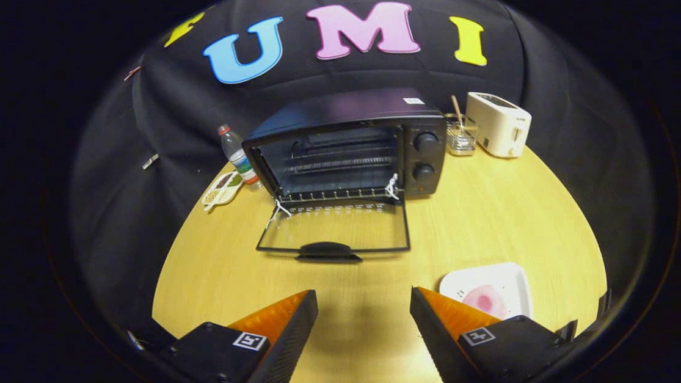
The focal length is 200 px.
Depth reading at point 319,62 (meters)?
0.558
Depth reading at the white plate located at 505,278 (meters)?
0.192
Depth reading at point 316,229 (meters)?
0.391
